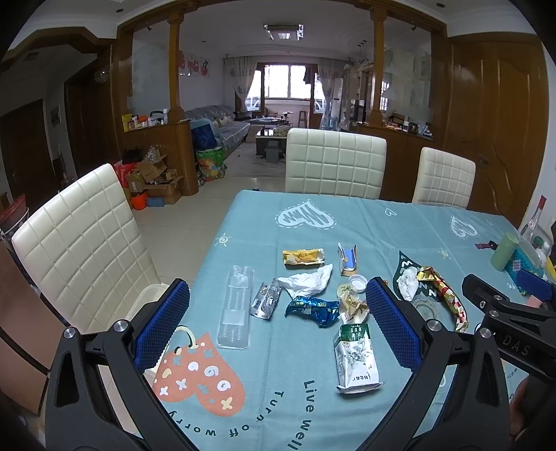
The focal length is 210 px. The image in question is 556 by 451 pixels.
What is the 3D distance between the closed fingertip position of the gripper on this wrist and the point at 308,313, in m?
0.232

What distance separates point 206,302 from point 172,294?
300mm

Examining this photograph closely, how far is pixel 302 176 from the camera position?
2.653 ft

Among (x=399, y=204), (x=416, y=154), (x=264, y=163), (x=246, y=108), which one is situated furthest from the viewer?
(x=246, y=108)

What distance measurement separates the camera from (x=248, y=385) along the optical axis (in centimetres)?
23.5

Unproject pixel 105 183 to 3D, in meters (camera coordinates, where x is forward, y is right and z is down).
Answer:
(0.454, -0.482, -0.110)

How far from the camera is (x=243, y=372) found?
0.252 m

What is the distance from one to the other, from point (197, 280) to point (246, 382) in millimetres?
232

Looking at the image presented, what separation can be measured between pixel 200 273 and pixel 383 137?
2057 millimetres

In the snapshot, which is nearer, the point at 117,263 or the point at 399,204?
the point at 117,263

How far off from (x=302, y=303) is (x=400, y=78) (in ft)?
8.687

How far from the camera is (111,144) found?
1883 millimetres

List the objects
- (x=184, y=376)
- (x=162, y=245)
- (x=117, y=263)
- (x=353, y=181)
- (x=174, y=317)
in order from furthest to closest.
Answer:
(x=162, y=245) → (x=353, y=181) → (x=117, y=263) → (x=184, y=376) → (x=174, y=317)

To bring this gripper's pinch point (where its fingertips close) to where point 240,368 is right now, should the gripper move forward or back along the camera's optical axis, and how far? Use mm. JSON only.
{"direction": "forward", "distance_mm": 127}

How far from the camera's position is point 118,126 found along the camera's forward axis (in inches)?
71.57

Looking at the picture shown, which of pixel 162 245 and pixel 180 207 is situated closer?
pixel 162 245

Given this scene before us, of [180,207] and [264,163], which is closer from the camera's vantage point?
[180,207]

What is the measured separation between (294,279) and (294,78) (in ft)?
20.239

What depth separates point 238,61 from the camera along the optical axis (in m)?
4.617

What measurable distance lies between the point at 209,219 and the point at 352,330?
6.088 feet

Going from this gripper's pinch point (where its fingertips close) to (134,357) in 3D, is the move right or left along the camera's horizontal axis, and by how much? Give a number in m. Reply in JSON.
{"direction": "left", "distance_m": 0.052}

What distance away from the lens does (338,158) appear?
30.38 inches

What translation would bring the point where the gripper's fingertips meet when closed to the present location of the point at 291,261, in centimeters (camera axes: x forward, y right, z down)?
(29.4, 2.9, 4.2)

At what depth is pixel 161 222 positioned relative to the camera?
189.8 centimetres

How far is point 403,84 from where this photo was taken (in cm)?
175.8

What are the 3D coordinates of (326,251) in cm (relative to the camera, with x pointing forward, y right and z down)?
(47.9, 11.2, 6.6)

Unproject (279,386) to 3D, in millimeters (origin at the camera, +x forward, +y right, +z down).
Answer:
(235, 3, 230)
